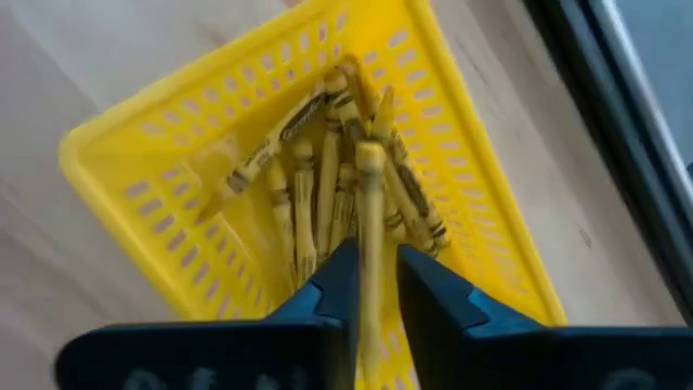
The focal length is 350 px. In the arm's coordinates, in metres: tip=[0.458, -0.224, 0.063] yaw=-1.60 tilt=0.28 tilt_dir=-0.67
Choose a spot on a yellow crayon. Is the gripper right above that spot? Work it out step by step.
Yellow crayon: pixel (370, 206)
Going straight down, the gripper lands at: (363, 228)
Error right in the picture: about 0.003 m
Error up in the picture: about 0.009 m
Picture right, in the arm's axes = (cos(yaw), sin(yaw)) = (cos(-1.60), sin(-1.60)) = (-0.029, -1.000)
Picture up, in the arm's axes = (-sin(yaw), cos(yaw)) = (1.000, -0.029)
Move = error right * picture right + error up * picture up = 0.003 * (-0.029, -1.000) + 0.009 * (1.000, -0.029) = (0.009, -0.003) m
Goal = tip + move = (0.458, -0.224) + (0.009, -0.003) = (0.467, -0.227) m
Distance to move = sqrt(0.009^2 + (-0.003)^2) = 0.009 m
Lined up (within 0.02 m)? 0.009 < 0.02, so yes
